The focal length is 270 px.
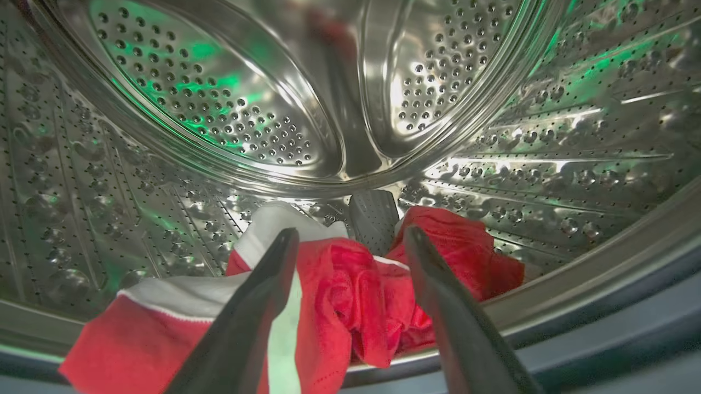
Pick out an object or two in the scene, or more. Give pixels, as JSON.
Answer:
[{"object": "steel drum", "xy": [218, 110]}, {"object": "clothes", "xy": [350, 295]}]

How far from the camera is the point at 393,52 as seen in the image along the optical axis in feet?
0.93
